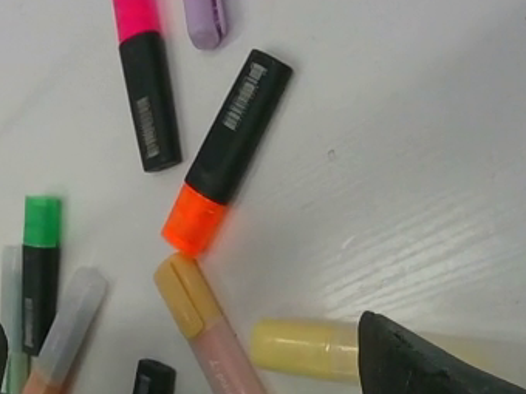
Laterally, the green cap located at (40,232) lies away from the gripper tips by 3.8 inches to the left.
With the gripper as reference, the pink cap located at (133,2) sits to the left.
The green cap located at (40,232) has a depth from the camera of 15.3 inches.
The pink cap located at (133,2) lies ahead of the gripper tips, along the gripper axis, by 9.4 inches.
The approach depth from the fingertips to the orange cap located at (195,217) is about 5.1 inches.
